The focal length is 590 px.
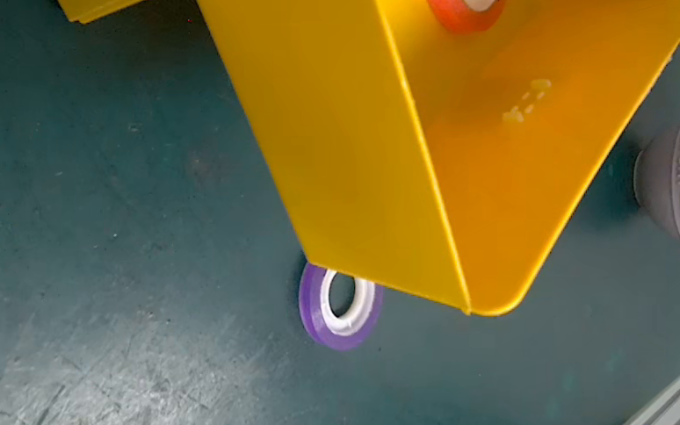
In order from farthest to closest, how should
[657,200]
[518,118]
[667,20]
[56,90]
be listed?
[657,200] > [667,20] > [518,118] > [56,90]

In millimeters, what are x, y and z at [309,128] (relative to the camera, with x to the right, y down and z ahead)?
(-8, -20, 149)

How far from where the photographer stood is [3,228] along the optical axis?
0.612ft

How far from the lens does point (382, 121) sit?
0.133 meters

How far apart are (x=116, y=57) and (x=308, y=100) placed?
10.5 cm

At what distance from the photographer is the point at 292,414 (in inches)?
11.29

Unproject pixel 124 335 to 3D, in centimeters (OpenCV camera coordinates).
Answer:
(-8.4, 4.4, 22.1)

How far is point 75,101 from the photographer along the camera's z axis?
200 mm

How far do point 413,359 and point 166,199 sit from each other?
0.183 meters

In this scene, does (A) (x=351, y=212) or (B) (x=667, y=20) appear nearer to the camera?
(A) (x=351, y=212)

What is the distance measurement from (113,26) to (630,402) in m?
0.557

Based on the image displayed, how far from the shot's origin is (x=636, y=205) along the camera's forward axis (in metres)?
0.576

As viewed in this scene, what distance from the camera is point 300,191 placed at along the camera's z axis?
16.7 cm

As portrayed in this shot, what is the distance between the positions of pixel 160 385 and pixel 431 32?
17.8 centimetres

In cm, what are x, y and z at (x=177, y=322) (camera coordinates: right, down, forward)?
(-6.7, 4.2, 23.8)

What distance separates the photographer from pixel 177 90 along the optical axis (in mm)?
229

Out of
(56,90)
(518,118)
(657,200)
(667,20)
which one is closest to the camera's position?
(56,90)

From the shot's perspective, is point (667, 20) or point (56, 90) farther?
point (667, 20)

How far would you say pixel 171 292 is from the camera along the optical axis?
23.4 cm

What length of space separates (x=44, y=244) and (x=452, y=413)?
0.888 ft

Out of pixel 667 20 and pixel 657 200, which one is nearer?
pixel 667 20

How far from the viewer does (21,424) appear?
19.6 cm

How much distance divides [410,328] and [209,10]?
0.240 metres
